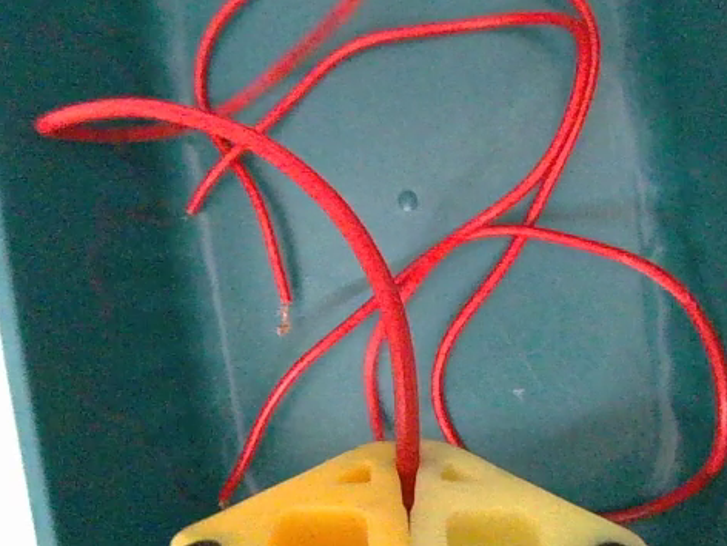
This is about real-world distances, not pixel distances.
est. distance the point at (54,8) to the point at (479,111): 11.1 centimeters
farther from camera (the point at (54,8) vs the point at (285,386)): the point at (285,386)
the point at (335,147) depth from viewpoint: 17.8 centimeters
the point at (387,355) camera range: 17.9 centimeters
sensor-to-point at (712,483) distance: 14.7 centimeters
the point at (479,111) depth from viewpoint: 16.7 centimeters
